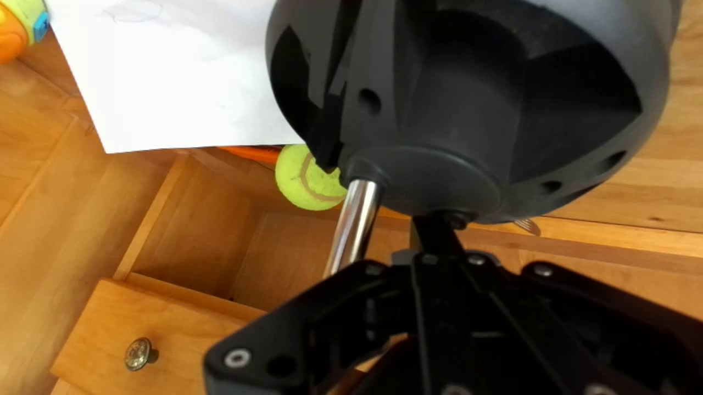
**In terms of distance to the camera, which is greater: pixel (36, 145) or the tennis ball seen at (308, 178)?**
Pixel (36, 145).

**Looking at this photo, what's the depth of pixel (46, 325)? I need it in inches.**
Approximately 16.3 inches.

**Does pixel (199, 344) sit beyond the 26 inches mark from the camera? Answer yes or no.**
No.

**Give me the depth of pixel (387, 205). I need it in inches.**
Approximately 7.1 inches.

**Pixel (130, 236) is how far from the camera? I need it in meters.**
Approximately 0.483 meters.

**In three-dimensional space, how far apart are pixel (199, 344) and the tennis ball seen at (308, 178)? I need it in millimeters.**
Approximately 140 millimeters.

